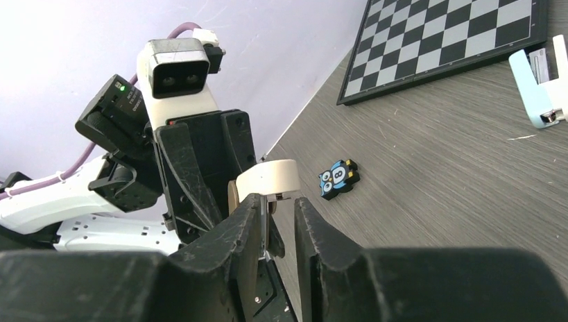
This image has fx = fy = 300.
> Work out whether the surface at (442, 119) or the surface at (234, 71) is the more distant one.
My answer is the surface at (234, 71).
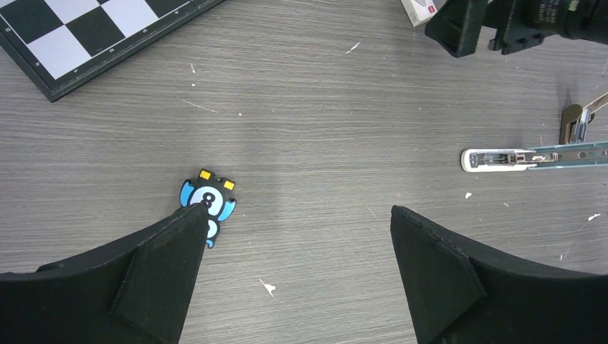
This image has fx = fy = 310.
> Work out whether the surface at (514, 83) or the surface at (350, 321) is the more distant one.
My answer is the surface at (514, 83).
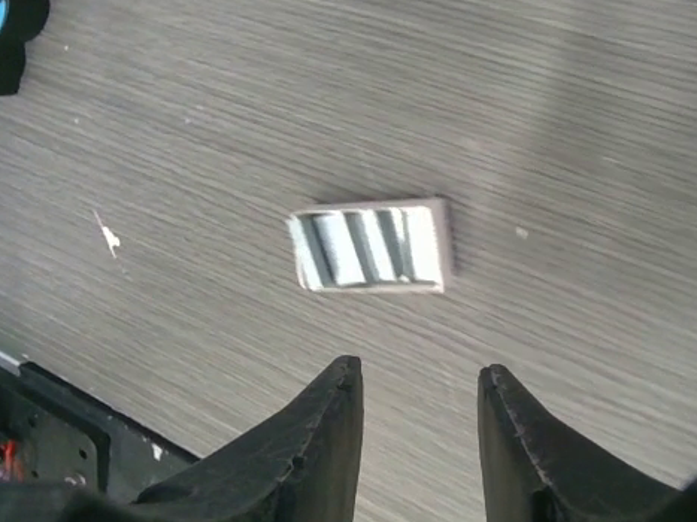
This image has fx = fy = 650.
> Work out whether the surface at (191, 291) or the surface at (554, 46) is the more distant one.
My answer is the surface at (191, 291).
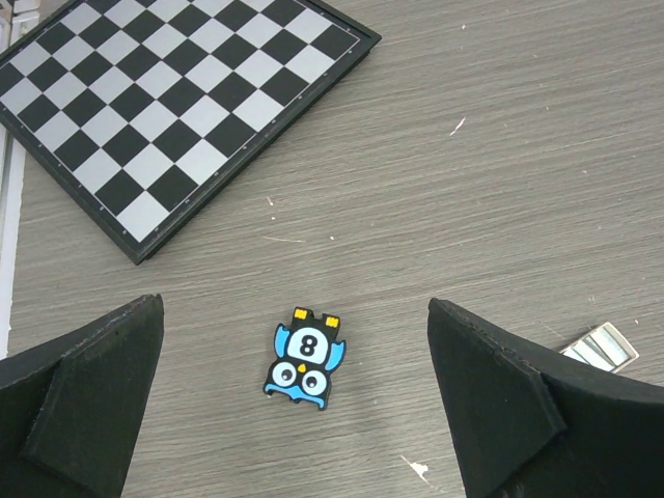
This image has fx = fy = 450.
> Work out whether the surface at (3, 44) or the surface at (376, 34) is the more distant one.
My answer is the surface at (3, 44).
